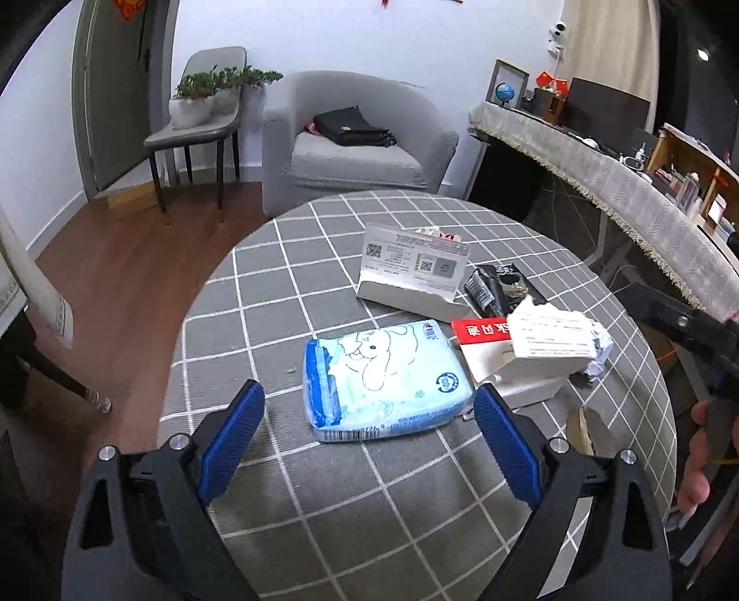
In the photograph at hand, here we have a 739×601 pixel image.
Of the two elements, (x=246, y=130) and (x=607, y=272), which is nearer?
(x=607, y=272)

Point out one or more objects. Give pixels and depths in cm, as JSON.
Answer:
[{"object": "round checked desk", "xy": [324, 509], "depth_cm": 10.2}, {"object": "opened carton", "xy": [411, 278], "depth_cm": 20.7}, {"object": "blue tissue pack", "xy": [384, 384], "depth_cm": 12.5}]

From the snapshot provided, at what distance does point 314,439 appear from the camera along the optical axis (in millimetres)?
126

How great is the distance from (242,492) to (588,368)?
0.228 metres

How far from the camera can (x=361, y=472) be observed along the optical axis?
0.118 meters

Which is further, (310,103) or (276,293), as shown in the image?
(310,103)

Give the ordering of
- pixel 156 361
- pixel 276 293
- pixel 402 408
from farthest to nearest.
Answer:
pixel 156 361, pixel 276 293, pixel 402 408

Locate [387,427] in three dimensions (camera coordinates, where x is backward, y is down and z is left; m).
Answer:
(-0.117, 0.053, -0.009)

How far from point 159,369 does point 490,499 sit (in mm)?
829

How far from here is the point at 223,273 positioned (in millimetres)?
191

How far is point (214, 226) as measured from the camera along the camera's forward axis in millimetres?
1096

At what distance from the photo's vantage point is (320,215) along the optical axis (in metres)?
0.265

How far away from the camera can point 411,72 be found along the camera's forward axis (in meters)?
1.108

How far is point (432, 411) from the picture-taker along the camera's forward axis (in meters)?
0.117

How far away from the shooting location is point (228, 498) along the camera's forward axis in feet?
0.314

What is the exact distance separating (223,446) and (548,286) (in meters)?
0.312

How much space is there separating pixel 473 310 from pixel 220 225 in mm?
1221

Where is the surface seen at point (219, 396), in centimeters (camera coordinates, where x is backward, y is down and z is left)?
(-13.0, 4.7, 7.8)
